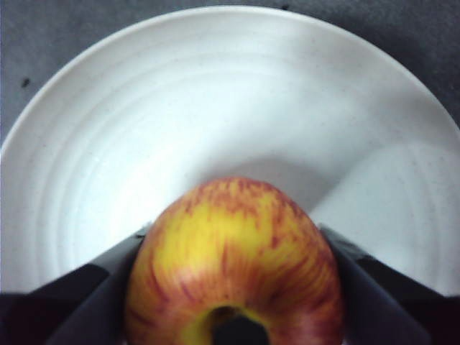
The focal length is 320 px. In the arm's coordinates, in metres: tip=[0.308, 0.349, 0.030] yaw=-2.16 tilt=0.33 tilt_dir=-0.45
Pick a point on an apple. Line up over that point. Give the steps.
Apple: at (233, 288)
Going straight down, the gripper lands at: (235, 234)
Offset right in the picture ≈ 0.001 m
Offset up in the picture ≈ 0.000 m
Picture right, in the arm's axes = (cos(yaw), sin(yaw)) = (cos(-2.16), sin(-2.16)) = (-0.556, -0.831)
Picture up, in the arm's axes = (-sin(yaw), cos(yaw)) = (0.831, -0.556)
Move = offset right × picture right + offset up × picture up = 0.001 × (-0.556, -0.831) + 0.000 × (0.831, -0.556) = (-0.001, -0.001) m
Target = tip + move = (0.308, 0.349) + (-0.001, -0.001) = (0.307, 0.348) m
Length of the move = √((-0.001)² + (-0.001)²) = 0.001 m
Lined up before the move (within 0.02 m)? 0.001 < 0.02, so yes
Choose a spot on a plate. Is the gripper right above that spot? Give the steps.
Plate: at (144, 108)
Going straight down, the gripper lands at: (235, 234)
Offset right in the picture ≈ -0.038 m
Offset up in the picture ≈ 0.052 m
Picture right, in the arm's axes = (cos(yaw), sin(yaw)) = (cos(-2.16), sin(-2.16)) = (-0.556, -0.831)
Picture up, in the arm's axes = (-sin(yaw), cos(yaw)) = (0.831, -0.556)
Move = offset right × picture right + offset up × picture up = -0.038 × (-0.556, -0.831) + 0.052 × (0.831, -0.556) = (0.064, 0.003) m
Target = tip + move = (0.308, 0.349) + (0.064, 0.003) = (0.372, 0.352) m
Length of the move = √(0.064² + 0.003²) = 0.064 m
Lined up (within 0.02 m)? 0.064 ≥ 0.02, so no
